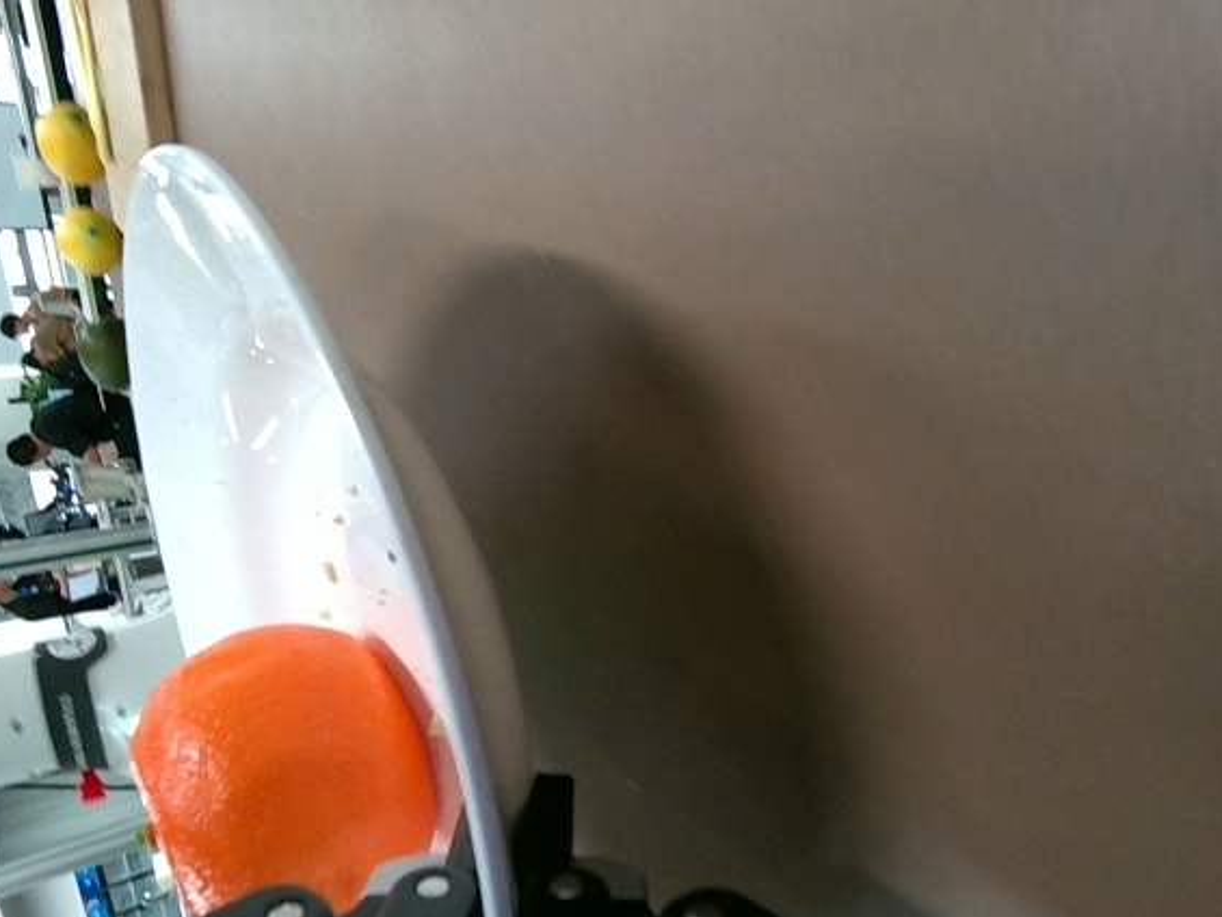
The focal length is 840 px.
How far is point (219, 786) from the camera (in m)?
0.167
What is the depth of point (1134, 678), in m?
0.087
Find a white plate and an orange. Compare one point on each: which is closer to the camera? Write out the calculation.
White plate: pixel (303, 509), depth ≈ 22.6 cm
Orange: pixel (280, 747), depth ≈ 17.3 cm
Depths: 17.3 < 22.6
Closer: orange
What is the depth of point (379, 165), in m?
0.238
